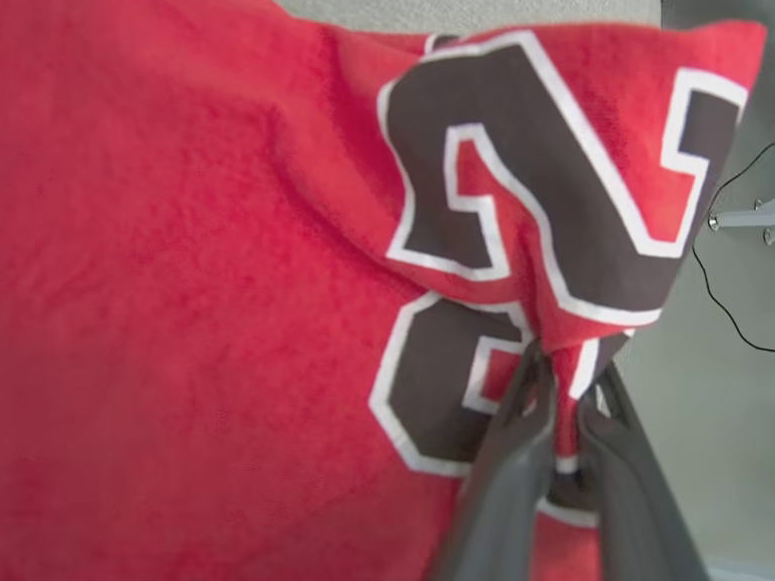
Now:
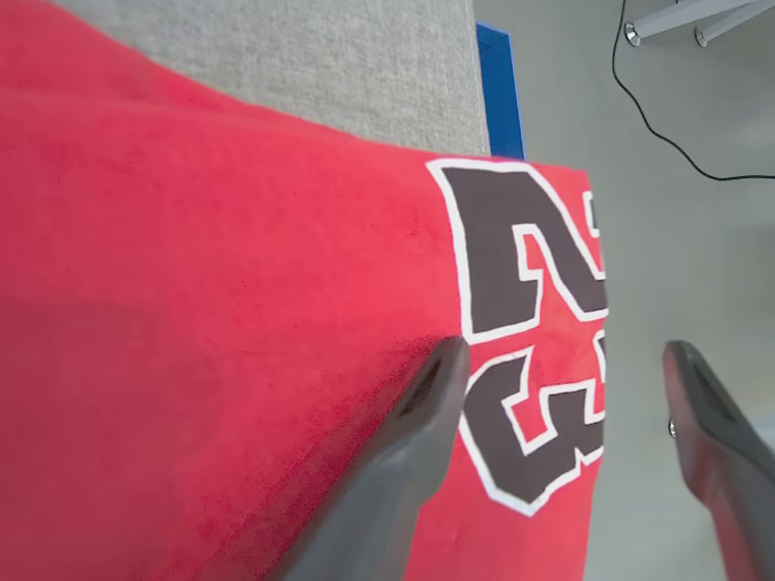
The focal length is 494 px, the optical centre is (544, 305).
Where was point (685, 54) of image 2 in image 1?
[753, 248]
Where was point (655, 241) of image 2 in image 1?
[691, 388]
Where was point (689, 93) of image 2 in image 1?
[749, 277]
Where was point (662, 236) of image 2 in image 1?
[698, 386]
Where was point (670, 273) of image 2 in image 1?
[698, 420]
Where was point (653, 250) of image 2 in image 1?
[688, 395]
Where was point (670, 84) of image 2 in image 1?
[734, 266]
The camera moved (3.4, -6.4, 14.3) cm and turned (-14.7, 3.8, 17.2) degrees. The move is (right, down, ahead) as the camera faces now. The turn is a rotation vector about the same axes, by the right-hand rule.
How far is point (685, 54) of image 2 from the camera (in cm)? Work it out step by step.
Match in image 1: (753, 248)
Lens distortion: small
Corrected for the turn = (753, 248) rotated by (14.7, -3.8, -17.2) degrees = (684, 58)
Parallax in y = 58 − 54 = 4 px, too small to triangulate
Depth ≈ 105.8 cm
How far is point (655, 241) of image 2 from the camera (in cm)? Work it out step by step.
Match in image 1: (691, 388)
Lens distortion: small
Corrected for the turn = (691, 388) rotated by (14.7, -3.8, -17.2) degrees = (655, 220)
Parallax in y = 220 − 241 = -21 px
Pixels from centre = 220 − 305 = -85 px
Depth = (focal length × move down − pixels from centre × move ahead) / parallax = (494 × (-6.4) − (-85) × 14.3) / (-21) = (-3161.6 − (-1215.5)) / (-21) = -1946.1 / (-21) = 92.7 cm
